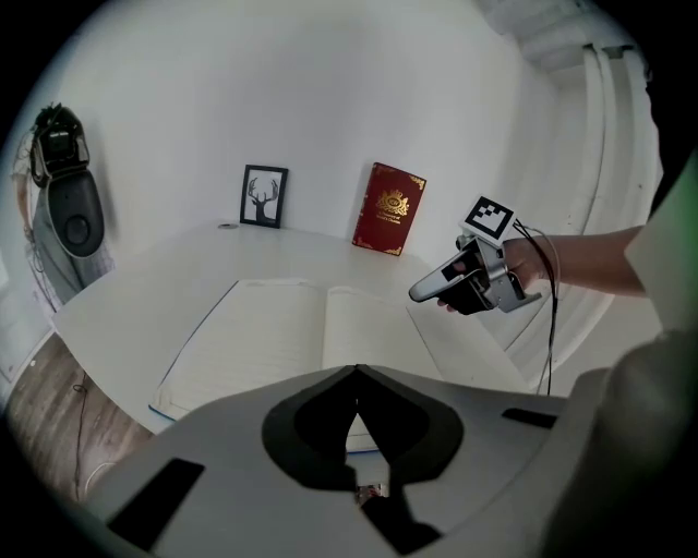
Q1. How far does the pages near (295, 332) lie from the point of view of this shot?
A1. About 0.186m.

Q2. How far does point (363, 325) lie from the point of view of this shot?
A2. About 0.229m.

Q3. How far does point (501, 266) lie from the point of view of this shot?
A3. About 0.163m.

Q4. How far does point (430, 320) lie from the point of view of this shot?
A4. About 0.278m.

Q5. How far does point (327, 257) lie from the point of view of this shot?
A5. About 0.408m.

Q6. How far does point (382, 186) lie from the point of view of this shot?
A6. About 0.465m.

